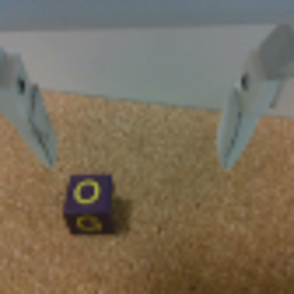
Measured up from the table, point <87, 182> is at 3.4 cm.
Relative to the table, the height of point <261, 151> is 0.0 cm.
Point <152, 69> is 2.3 cm above the table.
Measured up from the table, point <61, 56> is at 2.9 cm.
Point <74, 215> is 3.1 cm above the table.
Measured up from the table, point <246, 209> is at 0.0 cm.
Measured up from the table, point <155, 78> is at 1.7 cm.
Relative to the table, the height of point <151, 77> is 1.8 cm.
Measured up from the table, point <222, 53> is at 3.4 cm.
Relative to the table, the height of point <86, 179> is 3.4 cm.
